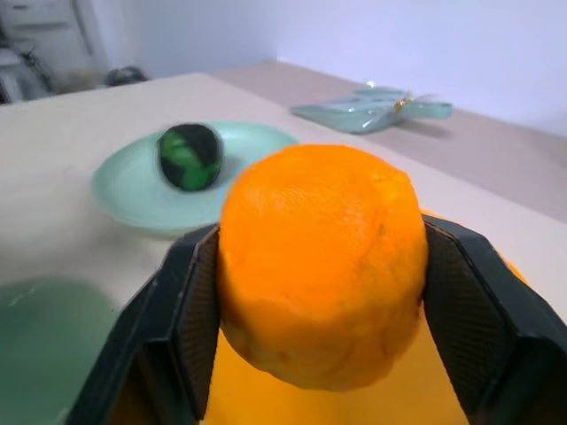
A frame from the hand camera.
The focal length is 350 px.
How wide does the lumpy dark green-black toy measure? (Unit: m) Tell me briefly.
About 0.056 meters across.
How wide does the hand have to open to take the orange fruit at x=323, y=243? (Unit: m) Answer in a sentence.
It's about 0.047 meters across.
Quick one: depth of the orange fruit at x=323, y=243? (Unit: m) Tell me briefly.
Somewhere near 0.075 meters.
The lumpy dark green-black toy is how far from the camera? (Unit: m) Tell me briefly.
Around 0.304 meters.
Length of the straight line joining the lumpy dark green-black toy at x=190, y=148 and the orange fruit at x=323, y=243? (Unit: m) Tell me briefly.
Somewhere around 0.253 meters.
